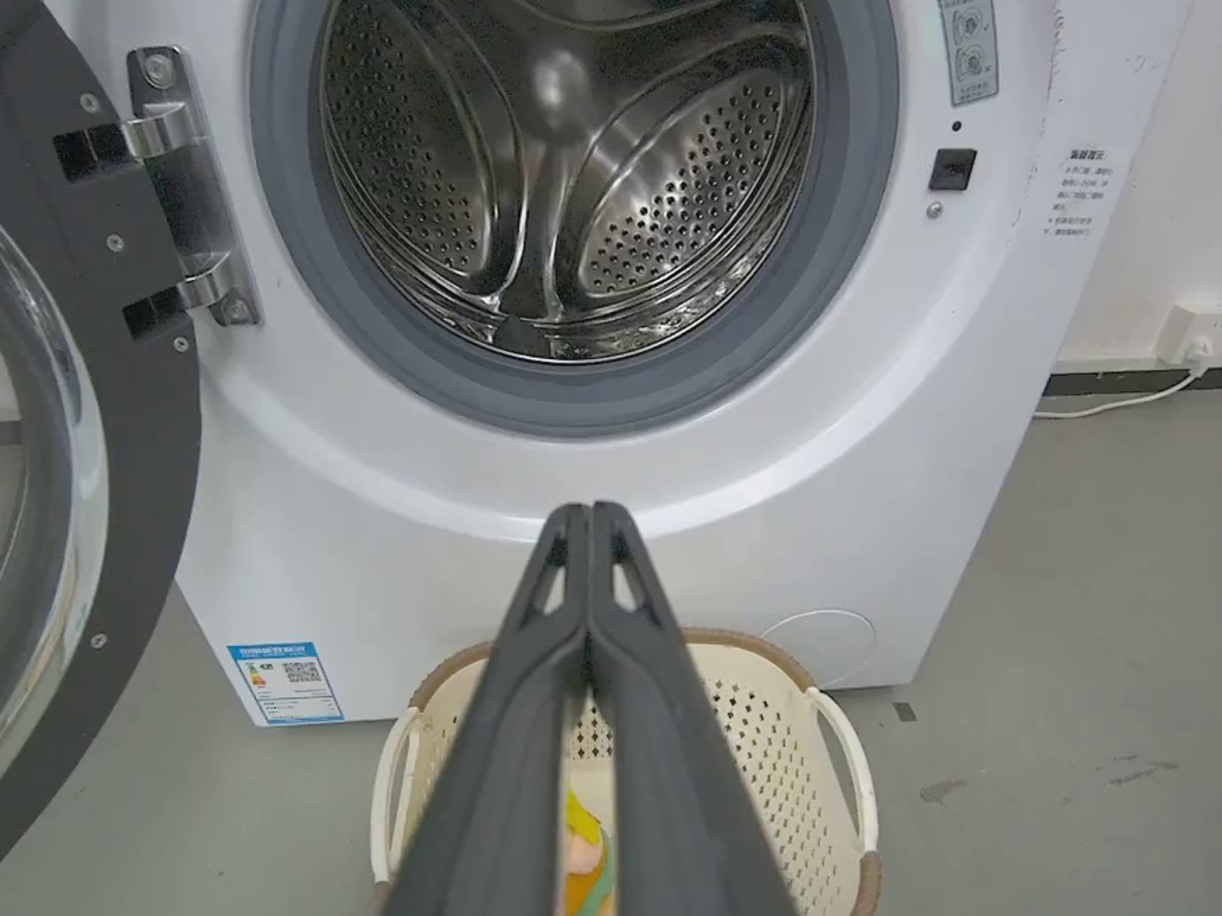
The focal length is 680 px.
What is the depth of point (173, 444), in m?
0.351
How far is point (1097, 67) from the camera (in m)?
0.322
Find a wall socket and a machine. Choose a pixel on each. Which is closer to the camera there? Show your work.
Wall socket: pixel (1203, 318), depth ≈ 96.9 cm
Machine: pixel (262, 287), depth ≈ 38.5 cm
Depths: 38.5 < 96.9
Closer: machine
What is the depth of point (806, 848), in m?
0.466
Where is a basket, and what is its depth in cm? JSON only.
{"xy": [775, 714], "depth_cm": 52.1}
